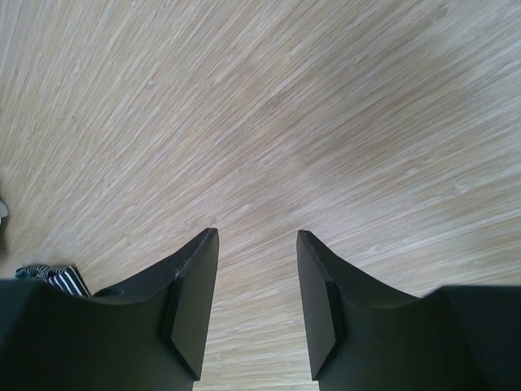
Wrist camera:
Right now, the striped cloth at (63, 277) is seventeen inches from the gripper tips.
